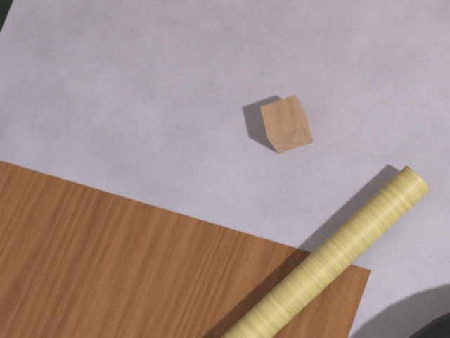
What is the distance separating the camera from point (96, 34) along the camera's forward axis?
79.8cm

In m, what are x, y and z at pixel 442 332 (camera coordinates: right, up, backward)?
(0.141, -0.105, -0.546)

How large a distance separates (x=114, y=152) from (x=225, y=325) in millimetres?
191

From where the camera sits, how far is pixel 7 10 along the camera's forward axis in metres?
1.859

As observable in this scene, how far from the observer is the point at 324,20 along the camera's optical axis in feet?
2.352

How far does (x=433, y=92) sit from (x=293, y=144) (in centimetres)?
11.5

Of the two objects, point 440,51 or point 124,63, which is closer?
point 440,51

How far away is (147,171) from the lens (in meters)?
0.718

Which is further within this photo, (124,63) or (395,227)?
(124,63)

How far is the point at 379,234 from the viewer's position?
2.000ft

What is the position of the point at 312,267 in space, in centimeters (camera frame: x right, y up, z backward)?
(6.3, -7.0, -60.6)

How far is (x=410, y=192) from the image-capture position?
0.605m

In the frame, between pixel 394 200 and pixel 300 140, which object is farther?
pixel 300 140

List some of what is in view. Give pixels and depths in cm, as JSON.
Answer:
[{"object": "block", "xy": [286, 124], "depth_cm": 65.5}]

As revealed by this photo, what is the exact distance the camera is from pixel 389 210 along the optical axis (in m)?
0.605

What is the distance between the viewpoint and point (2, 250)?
2.416 feet

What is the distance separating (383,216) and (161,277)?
0.185 m

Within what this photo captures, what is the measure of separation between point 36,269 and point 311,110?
267mm
